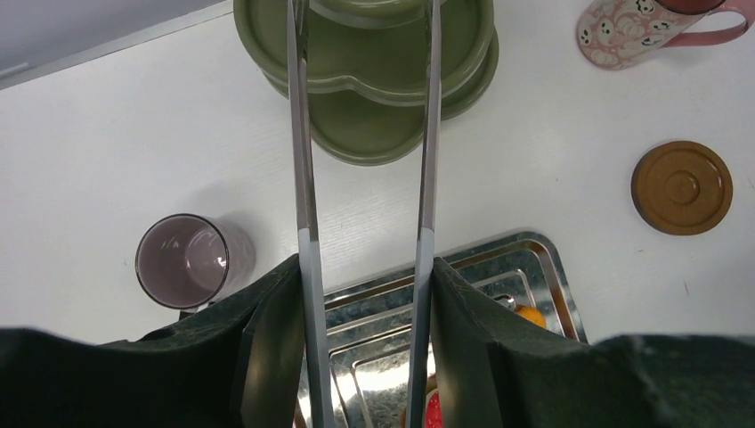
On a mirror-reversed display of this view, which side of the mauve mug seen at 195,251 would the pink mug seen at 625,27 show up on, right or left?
left

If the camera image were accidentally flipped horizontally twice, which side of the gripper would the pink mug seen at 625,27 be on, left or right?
right

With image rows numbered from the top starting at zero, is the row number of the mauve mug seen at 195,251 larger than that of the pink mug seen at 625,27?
yes

